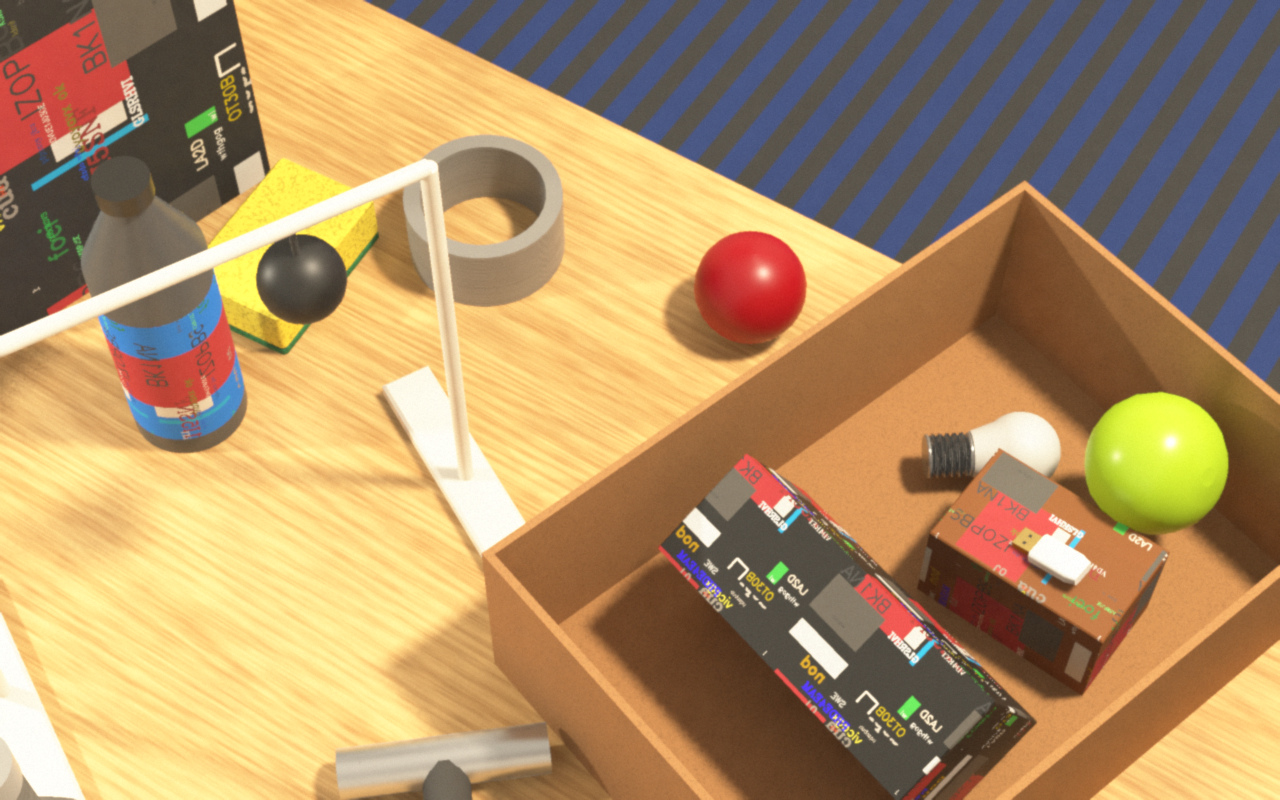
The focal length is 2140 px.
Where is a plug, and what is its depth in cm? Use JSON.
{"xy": [1052, 556], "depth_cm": 111.4}
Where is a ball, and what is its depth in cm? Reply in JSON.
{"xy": [301, 280], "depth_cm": 99.0}
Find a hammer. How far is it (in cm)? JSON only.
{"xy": [443, 762], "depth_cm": 110.4}
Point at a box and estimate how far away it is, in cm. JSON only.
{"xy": [1027, 593], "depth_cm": 111.5}
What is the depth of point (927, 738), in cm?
102.8
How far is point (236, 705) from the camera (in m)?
1.150
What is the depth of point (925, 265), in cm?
117.6
